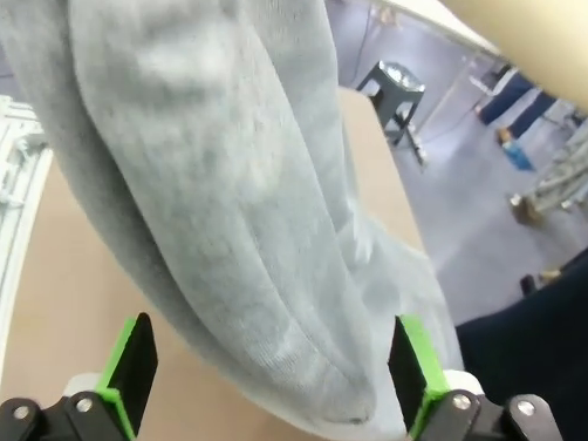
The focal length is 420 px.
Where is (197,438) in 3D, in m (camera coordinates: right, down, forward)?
(-0.097, 0.223, 0.390)

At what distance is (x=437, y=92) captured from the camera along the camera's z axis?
335.0 cm

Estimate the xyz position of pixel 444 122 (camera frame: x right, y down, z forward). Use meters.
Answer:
(1.140, -0.729, 3.018)

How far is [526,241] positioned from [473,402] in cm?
282.6

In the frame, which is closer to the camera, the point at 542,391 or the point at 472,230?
the point at 542,391

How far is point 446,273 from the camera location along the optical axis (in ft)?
6.625

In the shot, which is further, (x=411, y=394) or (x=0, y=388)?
(x=0, y=388)

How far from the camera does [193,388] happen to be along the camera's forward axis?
0.421m

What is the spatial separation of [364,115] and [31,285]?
71.4 centimetres

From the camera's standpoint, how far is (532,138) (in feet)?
12.060

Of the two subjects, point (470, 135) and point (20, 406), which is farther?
point (470, 135)

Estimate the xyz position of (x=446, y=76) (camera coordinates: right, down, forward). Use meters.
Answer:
(1.448, -1.336, 3.672)

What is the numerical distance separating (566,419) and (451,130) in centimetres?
282.8

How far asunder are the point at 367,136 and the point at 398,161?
5.550 ft

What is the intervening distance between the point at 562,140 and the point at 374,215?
15.201 feet

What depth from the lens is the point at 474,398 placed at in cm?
9.3

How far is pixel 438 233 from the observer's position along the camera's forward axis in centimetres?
217.8

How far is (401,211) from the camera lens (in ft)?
2.382

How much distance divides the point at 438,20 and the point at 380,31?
7.409ft

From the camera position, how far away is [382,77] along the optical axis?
7.289ft

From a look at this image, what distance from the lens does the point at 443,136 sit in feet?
9.395

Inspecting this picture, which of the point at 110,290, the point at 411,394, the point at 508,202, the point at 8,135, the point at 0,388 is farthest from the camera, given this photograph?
the point at 508,202

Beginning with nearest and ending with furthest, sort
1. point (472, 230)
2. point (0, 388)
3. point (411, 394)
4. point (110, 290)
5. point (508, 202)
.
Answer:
1. point (411, 394)
2. point (0, 388)
3. point (110, 290)
4. point (472, 230)
5. point (508, 202)
